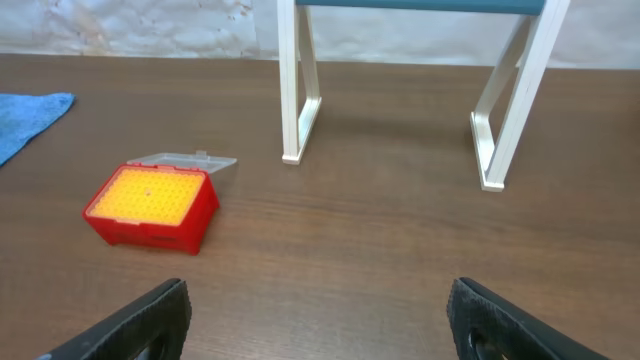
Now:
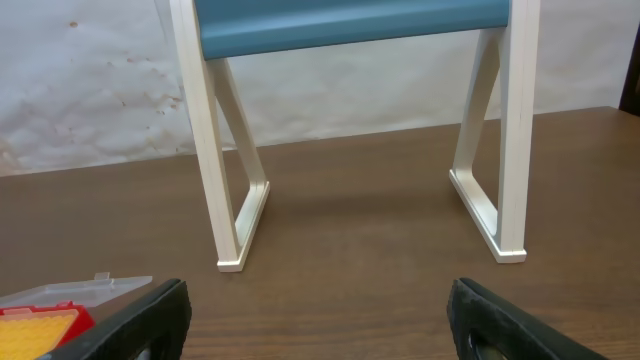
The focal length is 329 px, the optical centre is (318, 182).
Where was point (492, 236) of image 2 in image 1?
[484, 171]
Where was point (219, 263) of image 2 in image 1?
[283, 157]
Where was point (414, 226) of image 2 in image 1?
[430, 153]
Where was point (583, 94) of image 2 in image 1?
[627, 54]
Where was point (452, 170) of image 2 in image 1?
[473, 112]
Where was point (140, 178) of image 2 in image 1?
[213, 76]
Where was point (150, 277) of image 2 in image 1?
[235, 159]
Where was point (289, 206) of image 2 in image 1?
[336, 121]
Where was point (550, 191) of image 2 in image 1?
[546, 144]
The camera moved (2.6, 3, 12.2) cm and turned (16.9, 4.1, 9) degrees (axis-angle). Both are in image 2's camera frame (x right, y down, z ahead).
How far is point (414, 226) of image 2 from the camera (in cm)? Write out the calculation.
Same point in image 1: (430, 153)
Lens distortion: small
With the camera's turn undone = (430, 153) rotated by (-16.9, -4.1, -9) degrees = (407, 235)
Disparity in y = 235 - 226 = 9 px, too small to triangulate
Estimated depth: about 37.4 cm
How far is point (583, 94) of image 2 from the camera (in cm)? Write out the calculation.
Same point in image 1: (627, 54)
Lens distortion: small
With the camera's turn undone = (627, 54) rotated by (-16.9, -4.1, -9) degrees = (550, 123)
Disparity in x = 550 - 583 = -33 px
Pixels from centre = 550 - 318 = 232 px
Depth = (focal length * move right - pixels from centre * move ahead) / disparity = (329 * 2.6 - 232 * 12.2) / (-33) = (855.4 - 2830.4) / (-33) = -1975 / (-33) = 59.8 cm
